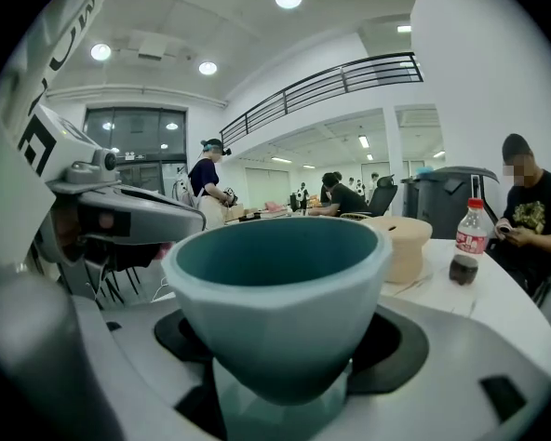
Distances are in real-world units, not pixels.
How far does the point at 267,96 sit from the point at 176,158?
The 3D distance between the point at 176,158 and the point at 267,96 comes to 3.79m.

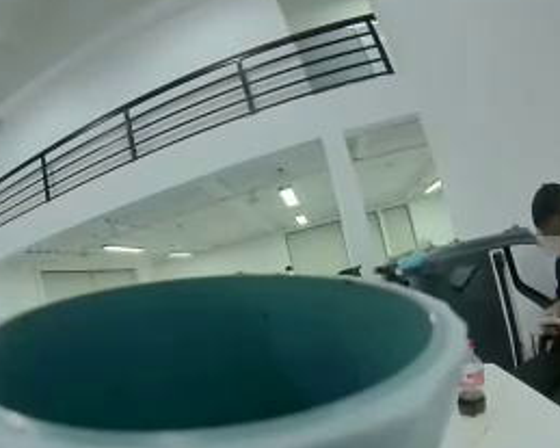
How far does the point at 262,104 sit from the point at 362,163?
The 3D distance between the point at 362,163 and the point at 262,104 comes to 1.77m.

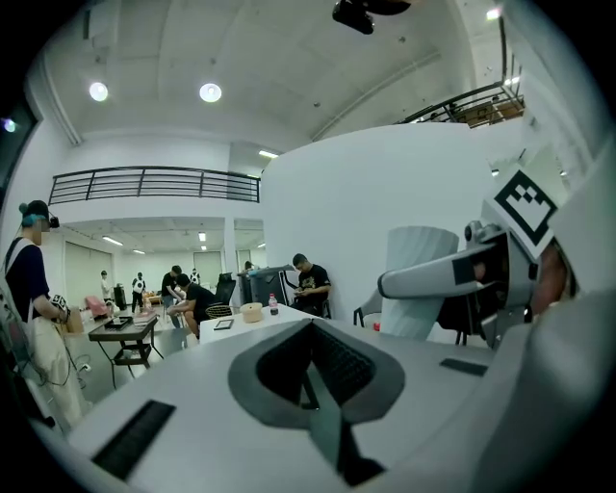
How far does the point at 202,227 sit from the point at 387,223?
The 3D distance between the point at 387,223 and the point at 202,227 comes to 4.83m.

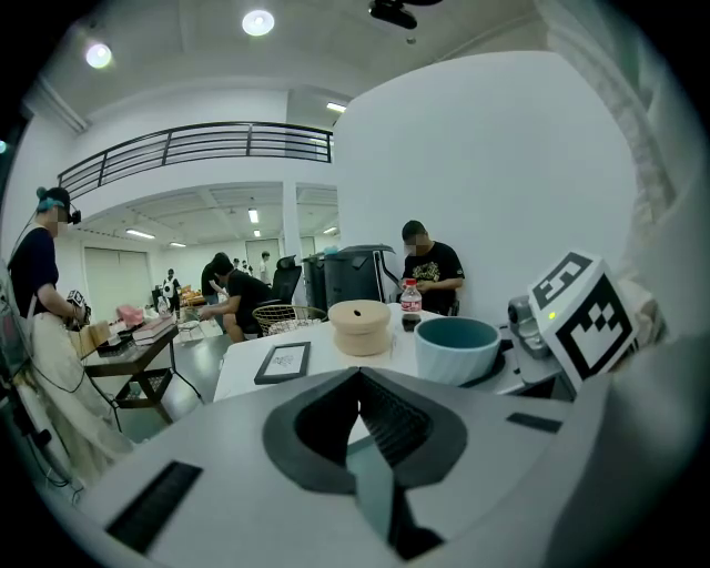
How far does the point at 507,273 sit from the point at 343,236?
The 3D distance between the point at 343,236 and the point at 507,273 comes to 2.40m.

